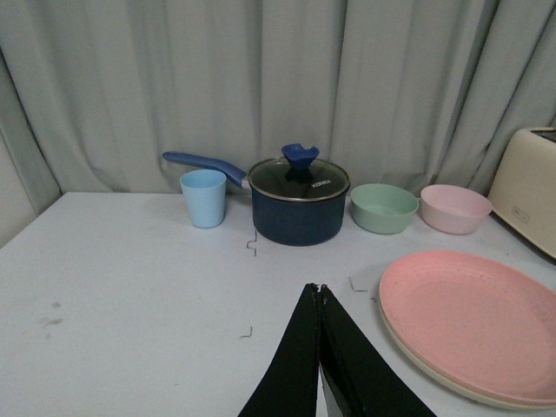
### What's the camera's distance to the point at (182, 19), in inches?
Around 20.1 inches.

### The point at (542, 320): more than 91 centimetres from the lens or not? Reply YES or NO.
NO.

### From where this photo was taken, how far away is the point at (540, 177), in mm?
Around 545 millimetres.

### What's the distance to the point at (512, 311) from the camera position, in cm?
Around 43.3 centimetres.

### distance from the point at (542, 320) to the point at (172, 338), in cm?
Around 44.4 centimetres.

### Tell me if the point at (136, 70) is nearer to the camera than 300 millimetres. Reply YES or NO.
NO.

